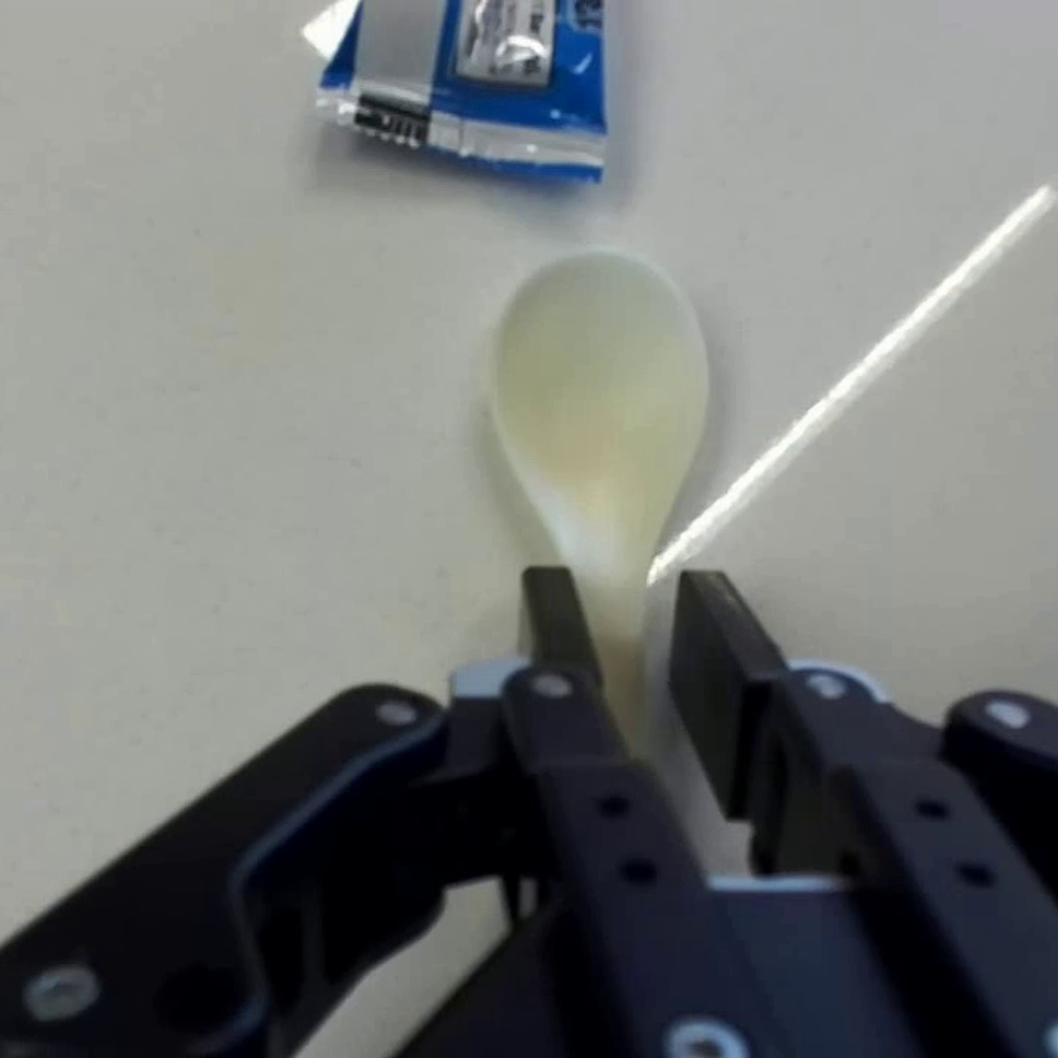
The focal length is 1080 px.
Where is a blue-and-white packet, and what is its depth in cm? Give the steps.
Position in the image: (463, 78)
Opposite edges: (319, 90), (604, 90)
Size in pixels = 604 - 319 = 285 px
True size ≈ 4.9 cm
Distance = focal length · true size / size in pixels = 1080 · 4.9 / 285 = 18.6 cm
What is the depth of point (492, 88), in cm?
18.4
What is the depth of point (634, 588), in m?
0.178
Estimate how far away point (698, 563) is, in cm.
18.0
